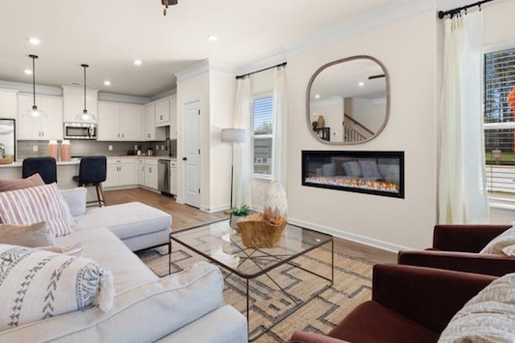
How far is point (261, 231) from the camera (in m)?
1.926
